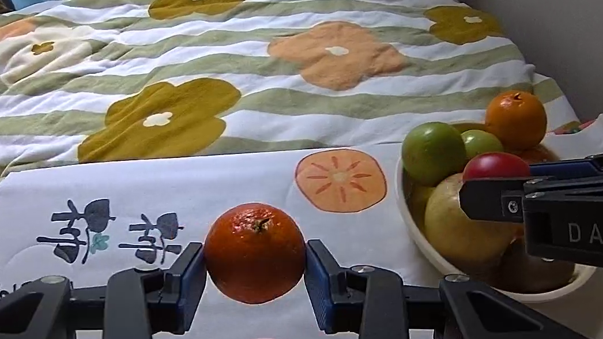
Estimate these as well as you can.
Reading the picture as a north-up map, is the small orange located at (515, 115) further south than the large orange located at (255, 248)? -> no
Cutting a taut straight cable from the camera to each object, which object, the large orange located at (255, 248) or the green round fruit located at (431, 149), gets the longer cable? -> the green round fruit
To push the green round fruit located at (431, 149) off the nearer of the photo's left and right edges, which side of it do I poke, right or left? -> left
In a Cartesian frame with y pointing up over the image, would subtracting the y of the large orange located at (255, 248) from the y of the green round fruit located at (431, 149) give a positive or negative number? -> positive
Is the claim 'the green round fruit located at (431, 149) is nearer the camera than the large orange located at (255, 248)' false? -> yes
